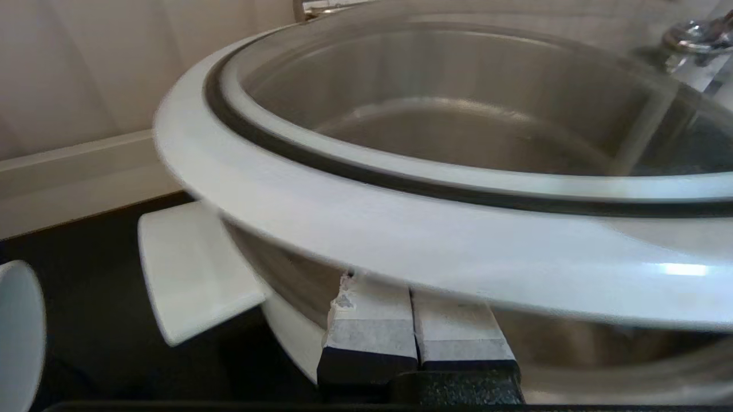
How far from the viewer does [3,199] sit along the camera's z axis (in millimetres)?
347

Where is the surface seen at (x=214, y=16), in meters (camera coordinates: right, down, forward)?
(-0.147, -0.188, 0.356)

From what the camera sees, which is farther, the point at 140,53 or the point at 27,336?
the point at 140,53

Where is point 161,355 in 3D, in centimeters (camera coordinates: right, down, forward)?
(-13.8, 9.7, 24.7)

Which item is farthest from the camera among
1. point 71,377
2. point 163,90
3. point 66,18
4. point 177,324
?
point 163,90

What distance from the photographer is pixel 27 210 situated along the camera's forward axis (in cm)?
34.1

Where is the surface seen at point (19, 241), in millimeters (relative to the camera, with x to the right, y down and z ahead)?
(-301, 26, 319)

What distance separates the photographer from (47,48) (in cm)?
32.0

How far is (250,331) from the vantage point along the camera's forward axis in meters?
0.261

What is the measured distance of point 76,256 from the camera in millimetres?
306

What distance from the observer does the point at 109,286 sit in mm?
285

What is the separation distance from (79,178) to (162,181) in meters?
0.081

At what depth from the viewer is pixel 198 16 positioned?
0.351 metres

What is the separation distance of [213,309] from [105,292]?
0.568ft

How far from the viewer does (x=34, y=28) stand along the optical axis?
30.9 cm

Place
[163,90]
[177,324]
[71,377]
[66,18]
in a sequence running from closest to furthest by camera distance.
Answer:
[177,324] → [71,377] → [66,18] → [163,90]

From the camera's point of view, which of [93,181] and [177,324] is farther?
[93,181]

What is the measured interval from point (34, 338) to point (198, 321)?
88mm

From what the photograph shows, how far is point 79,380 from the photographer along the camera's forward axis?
0.764 ft

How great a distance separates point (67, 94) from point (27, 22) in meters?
0.062

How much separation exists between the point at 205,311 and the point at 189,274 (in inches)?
0.78

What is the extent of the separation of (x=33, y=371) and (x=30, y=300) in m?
0.034

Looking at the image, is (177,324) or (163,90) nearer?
(177,324)
